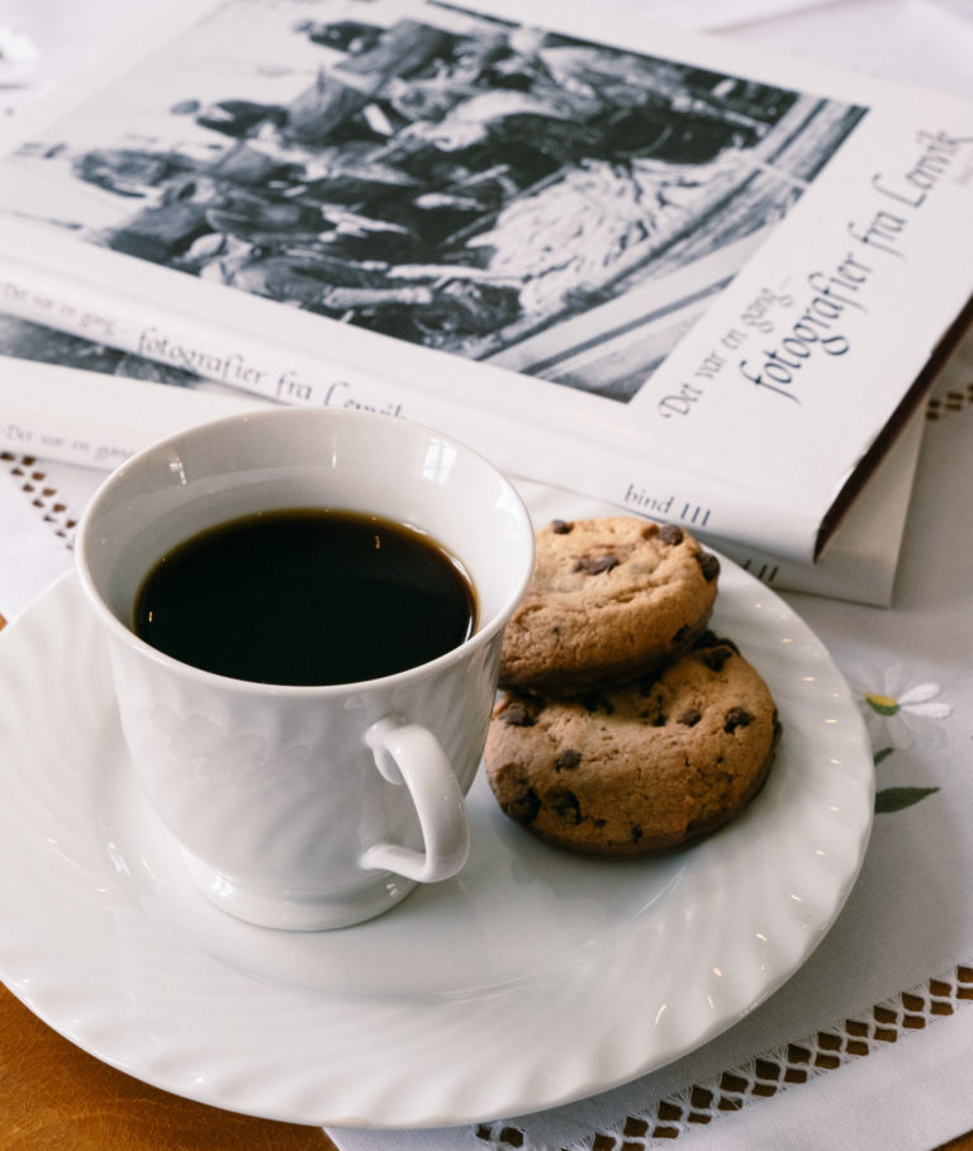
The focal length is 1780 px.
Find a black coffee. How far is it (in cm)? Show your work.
Position in the image: (307, 600)
Opposite edges: (137, 602), (474, 597)
Span in pixels = √((474 − 137)² + (602 − 597)²) = 337 px
Physical span ≈ 6.9 cm
Depth = focal length × physical span ÷ span in pixels = 1780 × 6.9 ÷ 337 = 36.4 cm
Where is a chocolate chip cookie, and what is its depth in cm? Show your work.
Position in the image: (636, 756)
Opposite edges: (494, 791), (775, 720)
Span in pixels = √((775 − 494)² + (791 − 720)²) = 290 px
Physical span ≈ 6.1 cm
Depth = focal length × physical span ÷ span in pixels = 1780 × 6.1 ÷ 290 = 37.4 cm
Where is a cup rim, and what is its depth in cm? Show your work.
Position in the image: (261, 685)
Opposite edges: (75, 555), (527, 578)
Span in pixels = √((527 − 75)² + (578 − 555)²) = 453 px
Physical span ≈ 8.2 cm
Depth = focal length × physical span ÷ span in pixels = 1780 × 8.2 ÷ 453 = 32.2 cm
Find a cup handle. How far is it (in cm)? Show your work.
Position in the image: (427, 797)
Opposite edges: (404, 724), (435, 882)
Span in pixels = √((435 − 404)² + (882 − 724)²) = 161 px
Physical span ≈ 2.9 cm
Depth = focal length × physical span ÷ span in pixels = 1780 × 2.9 ÷ 161 = 32.1 cm
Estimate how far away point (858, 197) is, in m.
0.55
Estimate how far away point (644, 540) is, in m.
0.41
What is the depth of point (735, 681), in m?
0.39
